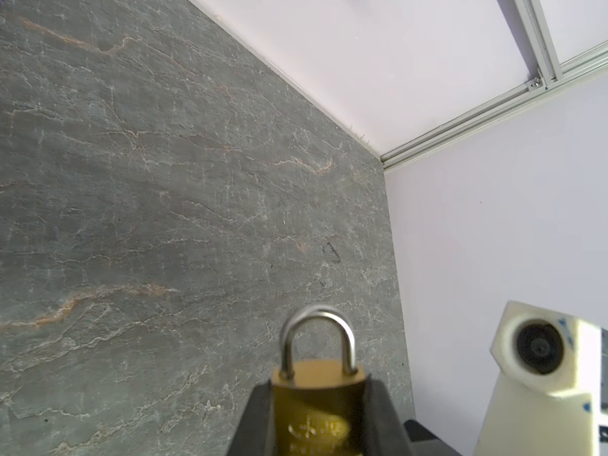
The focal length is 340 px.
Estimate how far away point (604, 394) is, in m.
0.136
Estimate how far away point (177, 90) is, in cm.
44.9
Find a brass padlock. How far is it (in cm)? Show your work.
Position in the image: (320, 387)
Edge pixels: (273, 387), (363, 391)
Apparent size = √((363 - 273)² + (391 - 387)²) = 90 px
Real size ≈ 2.3 cm
Depth = focal length × real size / apparent size = 340 × 2.3 / 90 = 8.7 cm
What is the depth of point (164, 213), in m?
0.382
